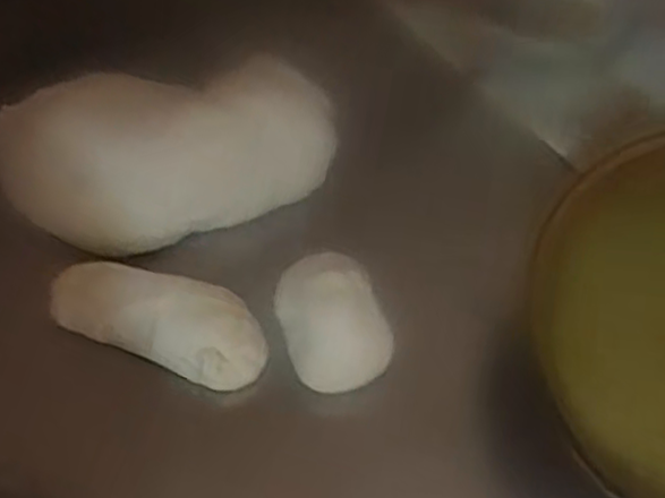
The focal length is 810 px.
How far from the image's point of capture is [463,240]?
1.893 feet

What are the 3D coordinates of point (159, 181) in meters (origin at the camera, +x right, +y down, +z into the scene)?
(-0.106, -0.041, 0.493)

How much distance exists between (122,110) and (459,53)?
0.29 meters

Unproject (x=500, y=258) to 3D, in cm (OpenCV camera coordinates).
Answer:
(11.4, 0.7, 55.5)

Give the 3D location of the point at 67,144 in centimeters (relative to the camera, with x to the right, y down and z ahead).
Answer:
(-16.5, -6.5, 50.4)

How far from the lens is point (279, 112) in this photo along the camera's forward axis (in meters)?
0.52

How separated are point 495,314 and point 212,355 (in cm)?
19.6

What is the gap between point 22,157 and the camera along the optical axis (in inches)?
20.63

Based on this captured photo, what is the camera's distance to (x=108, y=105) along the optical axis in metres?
0.51

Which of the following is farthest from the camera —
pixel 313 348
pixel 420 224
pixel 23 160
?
pixel 420 224

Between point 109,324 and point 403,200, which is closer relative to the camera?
point 109,324

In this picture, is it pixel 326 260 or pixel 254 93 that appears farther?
pixel 254 93

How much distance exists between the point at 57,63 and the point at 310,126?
305mm

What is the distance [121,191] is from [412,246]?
211 mm

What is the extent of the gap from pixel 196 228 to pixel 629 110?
33.9 cm

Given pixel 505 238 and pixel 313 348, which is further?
pixel 505 238

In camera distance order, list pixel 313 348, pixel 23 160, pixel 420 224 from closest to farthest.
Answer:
pixel 313 348
pixel 23 160
pixel 420 224

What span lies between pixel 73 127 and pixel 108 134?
0.02 metres

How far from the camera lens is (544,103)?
0.63m

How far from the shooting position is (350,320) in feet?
1.45

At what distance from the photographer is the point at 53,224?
0.53 metres

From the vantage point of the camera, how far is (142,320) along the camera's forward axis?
47.0 cm

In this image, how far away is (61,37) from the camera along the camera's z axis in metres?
0.72
